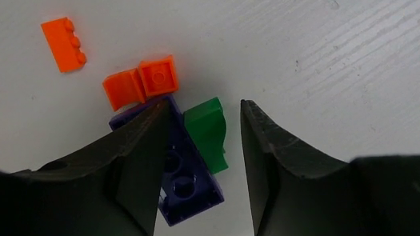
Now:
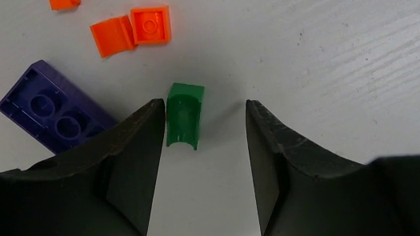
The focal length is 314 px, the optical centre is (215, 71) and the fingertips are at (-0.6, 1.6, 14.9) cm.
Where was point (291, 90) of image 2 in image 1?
[294, 113]
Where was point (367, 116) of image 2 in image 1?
[366, 125]
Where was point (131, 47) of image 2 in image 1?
[143, 99]
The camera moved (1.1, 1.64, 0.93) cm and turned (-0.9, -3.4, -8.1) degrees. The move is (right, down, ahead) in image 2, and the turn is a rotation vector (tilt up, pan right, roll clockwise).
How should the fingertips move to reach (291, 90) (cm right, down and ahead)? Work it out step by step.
Match in image 1: (294, 113)
Lens distortion: small
Corrected for the turn = (294, 113) rotated by (0.9, 3.4, 8.1) degrees = (307, 121)
Disparity in y = 121 - 90 = 31 px
Pixels from centre = 121 - 71 = 50 px
Depth = (focal length * move down - pixels from centre * move ahead) / disparity = (314 * 1.64 - 50 * 0.93) / 31 = (514.96 - 46.5) / 31 = 468.46 / 31 = 15.1 cm
Right of the camera = (x - centre x) * depth / focal length = (291 - 215) * 15.1 / 314 = 3.7 cm
Down from the camera = (y - centre y) * depth / focal length = (90 - 71) * 15.1 / 314 = 0.9 cm
From the fingertips = (right, down, depth) - fingertips = (3.7, 0.9, 15.1) - (-0.6, 1.6, 14.9) = (4.3, -0.7, 0.2) cm
Between the fingers? maybe
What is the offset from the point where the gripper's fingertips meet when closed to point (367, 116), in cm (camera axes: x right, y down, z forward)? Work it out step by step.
Match in image 1: (366, 125)
Lens distortion: small
Corrected for the turn = (366, 125) rotated by (0.9, 3.4, 8.1) degrees = (380, 144)
Disparity in y = 144 - 116 = 28 px
Pixels from centre = 144 - 71 = 73 px
Depth = (focal length * move down - pixels from centre * move ahead) / disparity = (314 * 1.64 - 73 * 0.93) / 28 = (514.96 - 67.89) / 28 = 447.07 / 28 = 16.0 cm
Right of the camera = (x - centre x) * depth / focal length = (367 - 215) * 16.0 / 314 = 7.7 cm
Down from the camera = (y - centre y) * depth / focal length = (116 - 71) * 16.0 / 314 = 2.3 cm
From the fingertips = (right, down, depth) - fingertips = (7.7, 2.3, 16.0) - (-0.6, 1.6, 14.9) = (8.3, 0.7, 1.1) cm
Between the fingers? no
